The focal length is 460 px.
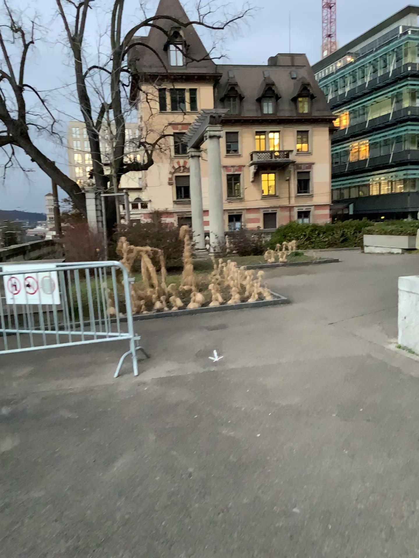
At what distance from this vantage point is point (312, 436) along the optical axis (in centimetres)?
303

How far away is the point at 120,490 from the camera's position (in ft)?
8.54

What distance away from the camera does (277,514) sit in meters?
2.28

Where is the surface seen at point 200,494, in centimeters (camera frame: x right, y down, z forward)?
(-4, 120, 250)

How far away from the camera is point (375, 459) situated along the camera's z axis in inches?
106

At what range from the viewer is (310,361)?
4.52 meters

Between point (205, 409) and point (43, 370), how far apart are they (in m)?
2.12

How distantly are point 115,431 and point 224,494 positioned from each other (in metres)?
1.15

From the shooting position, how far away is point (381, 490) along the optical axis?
241 cm

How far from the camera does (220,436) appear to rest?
3150 millimetres

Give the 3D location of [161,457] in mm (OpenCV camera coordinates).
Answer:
(-297, 1167, 2924)

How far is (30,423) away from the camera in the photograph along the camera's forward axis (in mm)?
3627

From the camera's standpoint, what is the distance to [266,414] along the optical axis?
3424mm

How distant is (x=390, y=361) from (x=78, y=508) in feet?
10.1

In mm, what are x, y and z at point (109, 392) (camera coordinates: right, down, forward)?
(-887, 1066, 4133)
